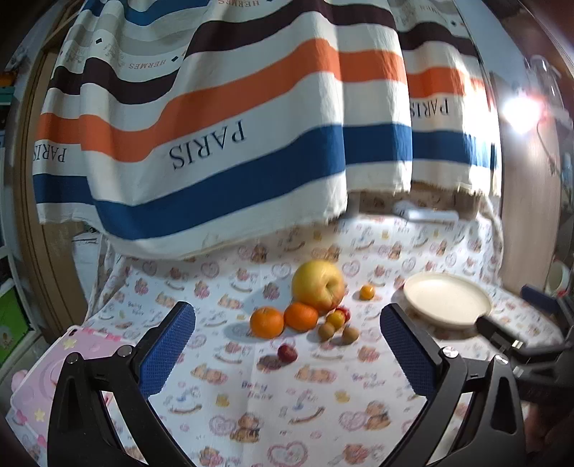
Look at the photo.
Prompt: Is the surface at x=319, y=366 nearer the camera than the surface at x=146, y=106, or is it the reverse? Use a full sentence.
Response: Of the surface at x=319, y=366 and the surface at x=146, y=106, the shallower in depth is the surface at x=319, y=366.

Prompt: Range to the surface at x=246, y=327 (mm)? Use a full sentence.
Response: As far as I can tell, the surface at x=246, y=327 is 323 mm from the camera.

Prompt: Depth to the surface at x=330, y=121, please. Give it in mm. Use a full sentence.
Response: From the lens, the surface at x=330, y=121 is about 241 mm away.

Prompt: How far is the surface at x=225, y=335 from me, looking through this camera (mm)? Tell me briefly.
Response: The depth of the surface at x=225, y=335 is 302 mm.

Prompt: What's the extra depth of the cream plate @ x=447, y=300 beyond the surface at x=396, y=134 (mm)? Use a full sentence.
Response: With the surface at x=396, y=134 set to zero depth, the cream plate @ x=447, y=300 sits at 51 mm.

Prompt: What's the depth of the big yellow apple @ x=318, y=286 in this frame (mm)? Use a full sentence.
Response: From where the picture was taken, the big yellow apple @ x=318, y=286 is about 326 mm away.

